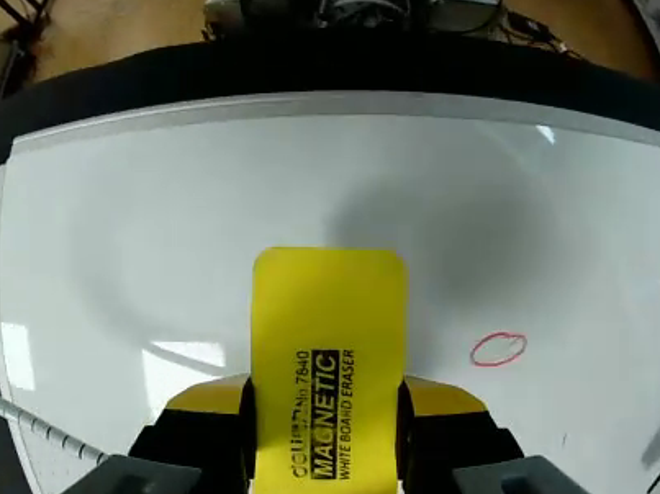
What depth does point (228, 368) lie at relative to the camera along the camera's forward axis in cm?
18.3

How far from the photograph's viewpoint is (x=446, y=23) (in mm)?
774

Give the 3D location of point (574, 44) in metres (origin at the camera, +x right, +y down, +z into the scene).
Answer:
(1.079, -0.870, 1.036)

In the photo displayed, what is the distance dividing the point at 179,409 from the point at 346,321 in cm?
5.2

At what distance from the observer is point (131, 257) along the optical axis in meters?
0.18

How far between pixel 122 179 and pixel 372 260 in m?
0.18

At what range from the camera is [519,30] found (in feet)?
3.33

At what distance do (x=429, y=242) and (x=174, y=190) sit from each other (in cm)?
15.2

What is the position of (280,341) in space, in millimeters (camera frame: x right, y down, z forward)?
(-14, 26, 93)

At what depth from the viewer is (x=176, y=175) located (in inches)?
7.45

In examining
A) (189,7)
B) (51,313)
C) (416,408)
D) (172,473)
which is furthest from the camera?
(189,7)

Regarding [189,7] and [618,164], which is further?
[189,7]

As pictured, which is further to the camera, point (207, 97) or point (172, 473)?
point (207, 97)

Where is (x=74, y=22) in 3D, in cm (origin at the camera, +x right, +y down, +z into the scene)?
(-117.0, -101.2, 99.2)

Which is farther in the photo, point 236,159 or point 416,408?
point 236,159

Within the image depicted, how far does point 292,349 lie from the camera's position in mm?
93

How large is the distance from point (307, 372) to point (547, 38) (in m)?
1.58

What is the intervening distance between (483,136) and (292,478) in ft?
0.68

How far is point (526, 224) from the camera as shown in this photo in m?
0.19

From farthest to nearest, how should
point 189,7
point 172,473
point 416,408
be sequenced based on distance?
point 189,7, point 416,408, point 172,473

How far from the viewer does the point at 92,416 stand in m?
0.18

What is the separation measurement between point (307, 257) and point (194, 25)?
4.242 ft

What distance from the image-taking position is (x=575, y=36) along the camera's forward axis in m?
1.04
